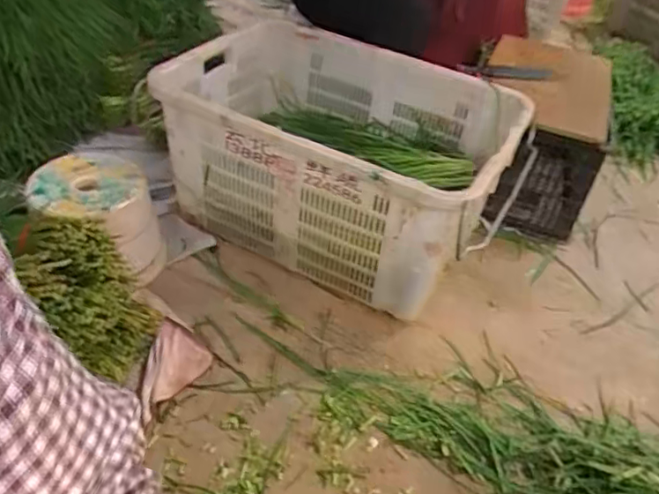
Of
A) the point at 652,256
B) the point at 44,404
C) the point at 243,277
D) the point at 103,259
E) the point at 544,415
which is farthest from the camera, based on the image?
the point at 652,256

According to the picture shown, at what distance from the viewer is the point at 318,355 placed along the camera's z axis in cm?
107.4

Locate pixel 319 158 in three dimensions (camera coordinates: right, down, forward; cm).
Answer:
(-1.7, -14.5, 94.7)

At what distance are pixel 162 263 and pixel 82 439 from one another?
0.99 metres

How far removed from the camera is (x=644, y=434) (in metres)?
1.00

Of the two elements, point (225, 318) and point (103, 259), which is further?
point (225, 318)

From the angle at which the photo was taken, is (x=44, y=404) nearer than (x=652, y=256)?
Yes

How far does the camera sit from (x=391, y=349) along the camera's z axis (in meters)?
1.10

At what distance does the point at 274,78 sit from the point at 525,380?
0.85 m

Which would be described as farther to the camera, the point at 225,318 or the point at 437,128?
the point at 437,128

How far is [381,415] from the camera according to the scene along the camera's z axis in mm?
985

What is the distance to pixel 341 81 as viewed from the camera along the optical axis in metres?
1.29

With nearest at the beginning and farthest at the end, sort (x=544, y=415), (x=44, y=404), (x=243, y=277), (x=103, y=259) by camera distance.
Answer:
(x=44, y=404), (x=103, y=259), (x=544, y=415), (x=243, y=277)

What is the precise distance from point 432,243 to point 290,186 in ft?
0.89

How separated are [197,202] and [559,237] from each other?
86.6 centimetres

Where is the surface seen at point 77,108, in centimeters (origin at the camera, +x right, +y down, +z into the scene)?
(-59.5, -32.8, 136.6)

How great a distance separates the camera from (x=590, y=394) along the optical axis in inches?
42.10

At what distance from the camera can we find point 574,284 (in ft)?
4.29

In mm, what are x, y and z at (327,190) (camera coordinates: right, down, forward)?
(-4, -98, 994)

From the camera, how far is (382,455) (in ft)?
3.06

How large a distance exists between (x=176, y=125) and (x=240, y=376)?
0.47 metres

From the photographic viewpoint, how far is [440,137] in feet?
4.13

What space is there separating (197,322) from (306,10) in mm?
772
